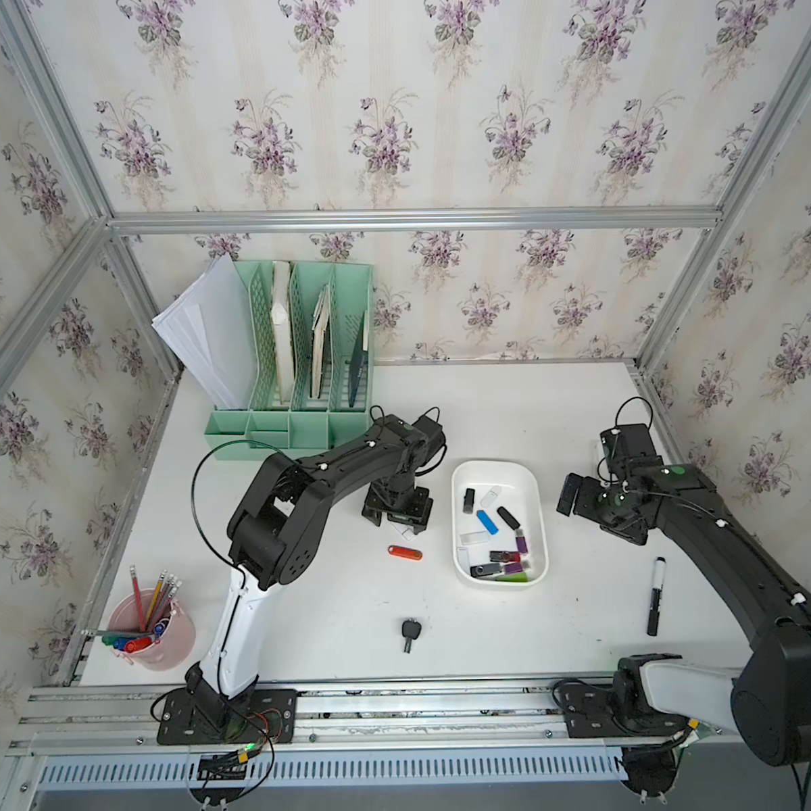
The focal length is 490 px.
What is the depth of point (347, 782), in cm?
69.6
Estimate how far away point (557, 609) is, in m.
0.86
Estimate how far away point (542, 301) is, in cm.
116.2
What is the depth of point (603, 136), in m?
0.89
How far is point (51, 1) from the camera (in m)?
0.72
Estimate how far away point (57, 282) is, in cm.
80.2
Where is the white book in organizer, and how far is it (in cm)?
(280, 313), 94.1 cm
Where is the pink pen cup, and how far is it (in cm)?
(126, 623), 77.1 cm
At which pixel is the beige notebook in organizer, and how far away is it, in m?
(320, 353), 1.044 m
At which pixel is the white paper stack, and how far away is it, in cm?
(209, 326), 96.5 cm
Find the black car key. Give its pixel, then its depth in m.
(410, 629), 0.798 m
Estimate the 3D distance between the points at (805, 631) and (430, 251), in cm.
87.1
